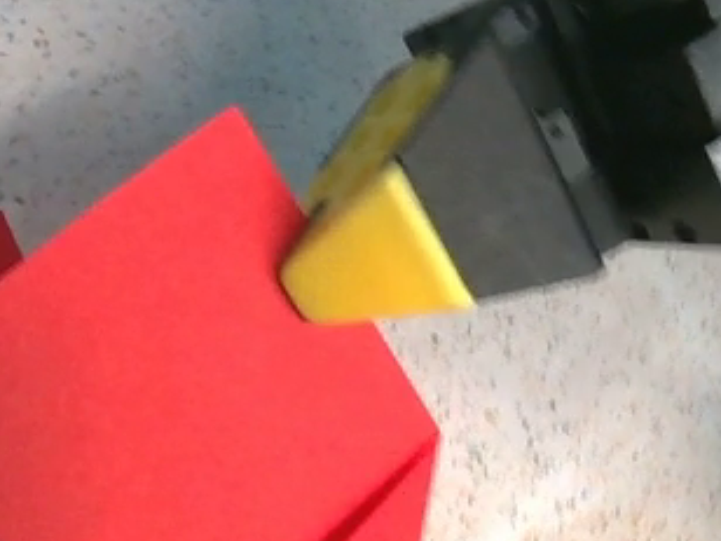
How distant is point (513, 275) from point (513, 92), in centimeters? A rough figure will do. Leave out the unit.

4

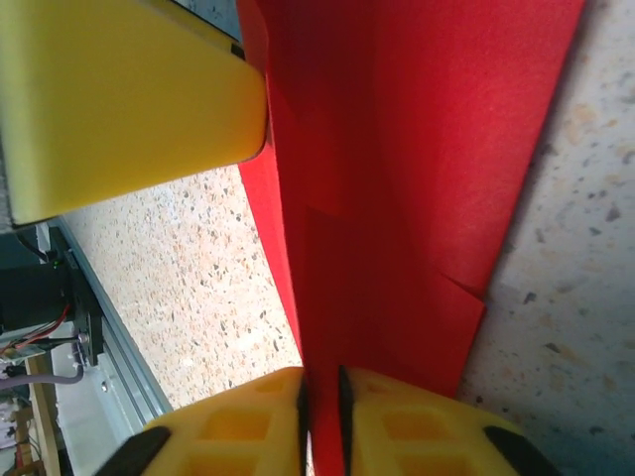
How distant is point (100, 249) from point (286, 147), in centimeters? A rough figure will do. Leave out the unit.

28

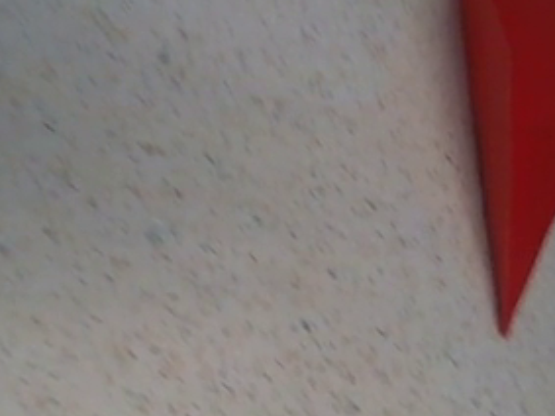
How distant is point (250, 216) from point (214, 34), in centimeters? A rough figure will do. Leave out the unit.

8

